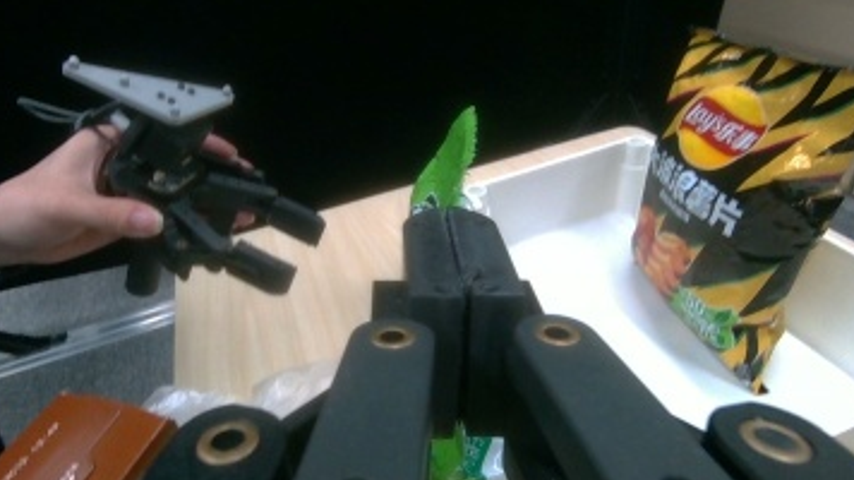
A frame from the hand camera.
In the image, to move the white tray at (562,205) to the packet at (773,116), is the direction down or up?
up
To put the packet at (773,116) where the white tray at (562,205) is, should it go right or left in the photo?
left
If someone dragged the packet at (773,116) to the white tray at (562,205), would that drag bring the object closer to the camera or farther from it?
farther
